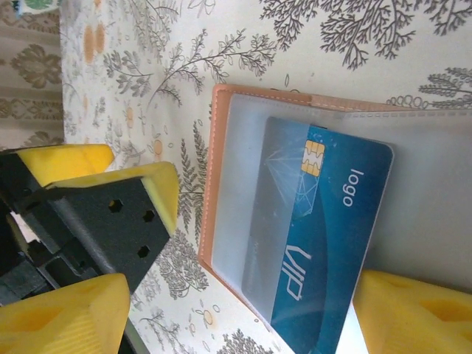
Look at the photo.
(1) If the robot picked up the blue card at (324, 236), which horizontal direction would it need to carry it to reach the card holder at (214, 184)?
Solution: Left.
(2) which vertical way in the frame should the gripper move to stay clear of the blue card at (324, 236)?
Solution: Down.
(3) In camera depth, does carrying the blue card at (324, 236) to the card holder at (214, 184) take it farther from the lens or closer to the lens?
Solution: Farther.
